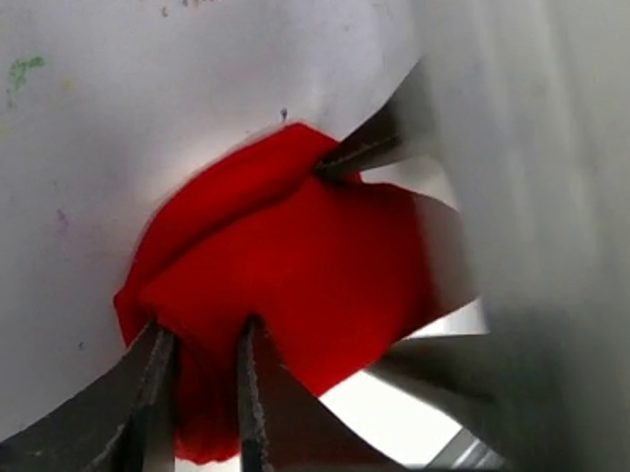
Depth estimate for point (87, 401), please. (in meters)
~0.091 m

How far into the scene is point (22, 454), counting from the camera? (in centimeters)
~7.0 cm

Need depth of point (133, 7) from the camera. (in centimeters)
~12.7 cm

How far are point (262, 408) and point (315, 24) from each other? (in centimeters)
~10.6 cm

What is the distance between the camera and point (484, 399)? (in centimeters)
~12.8 cm

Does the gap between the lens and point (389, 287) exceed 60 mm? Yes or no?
yes

